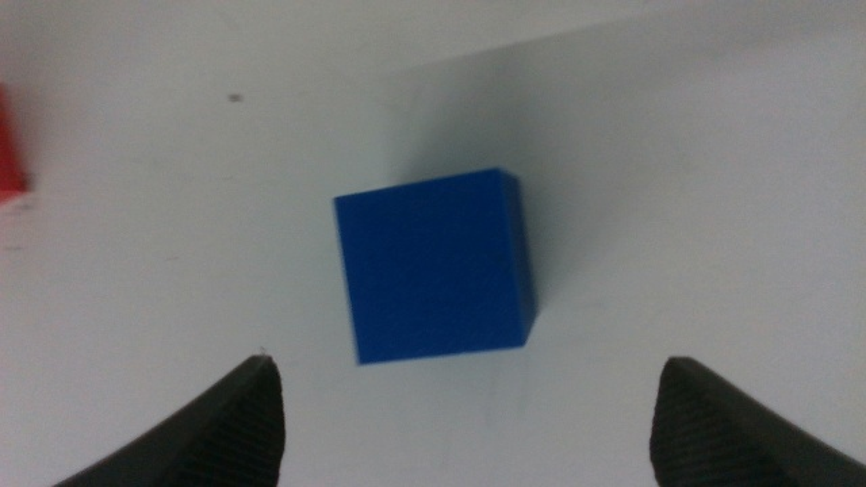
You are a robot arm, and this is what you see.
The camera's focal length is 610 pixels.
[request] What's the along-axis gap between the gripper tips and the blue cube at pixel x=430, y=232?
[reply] 69 mm or so.
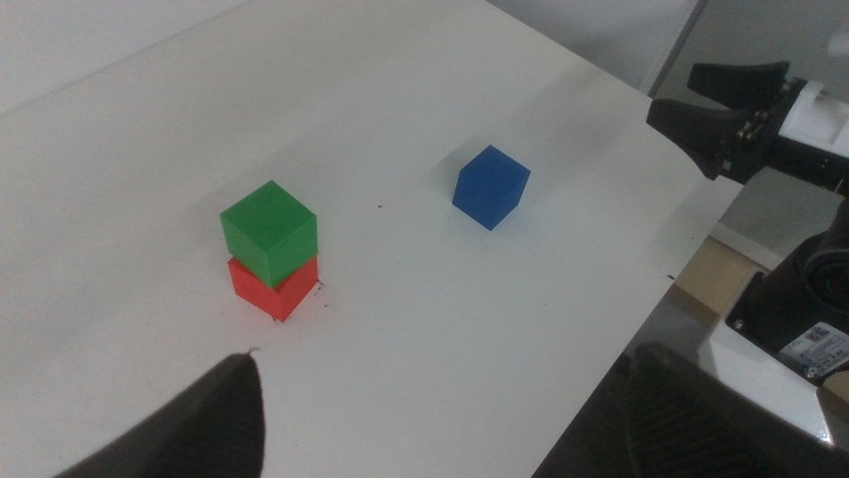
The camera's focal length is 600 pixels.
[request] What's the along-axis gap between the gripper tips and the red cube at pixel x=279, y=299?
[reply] 323 mm or so.
